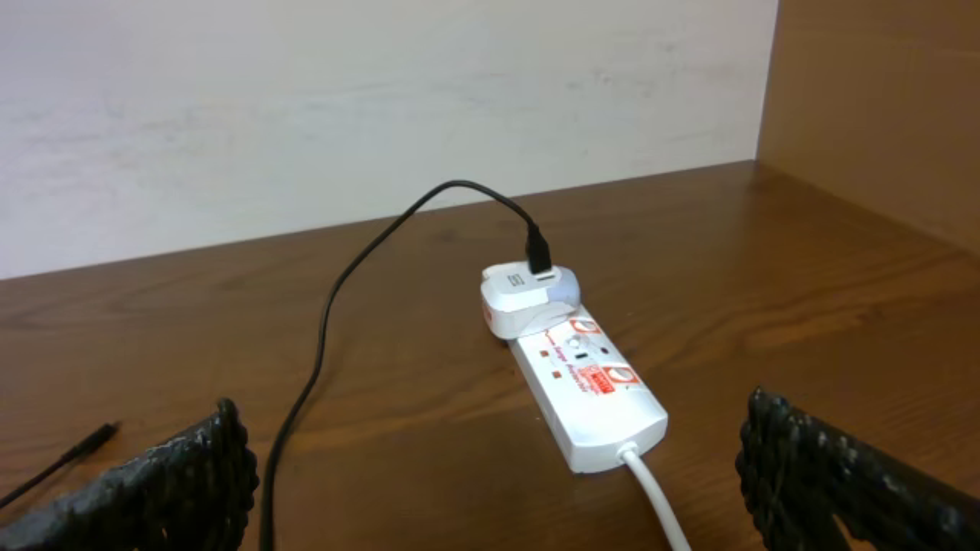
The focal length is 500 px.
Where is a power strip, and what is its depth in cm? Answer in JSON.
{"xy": [604, 412], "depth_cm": 28.6}
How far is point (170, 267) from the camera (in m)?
0.55
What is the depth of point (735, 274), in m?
0.45
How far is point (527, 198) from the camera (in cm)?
64.6
